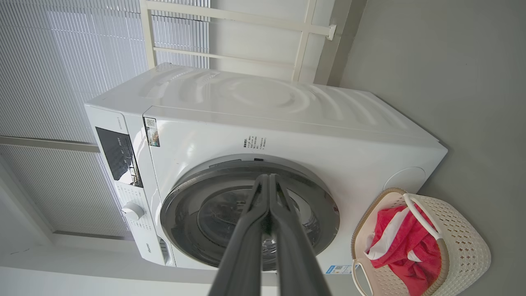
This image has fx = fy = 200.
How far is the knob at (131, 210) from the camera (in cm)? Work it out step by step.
Actual size ≈ 5.4 cm
Edge pixels: (125, 204), (139, 218)
Apparent size = √((139 - 125)² + (218 - 204)²) = 20 px
Distance = focal length × actual size / apparent size = 200 × 5.4 / 20 = 54.0 cm
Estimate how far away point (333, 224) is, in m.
0.540
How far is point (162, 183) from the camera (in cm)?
50.9
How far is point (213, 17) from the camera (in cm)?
114.8
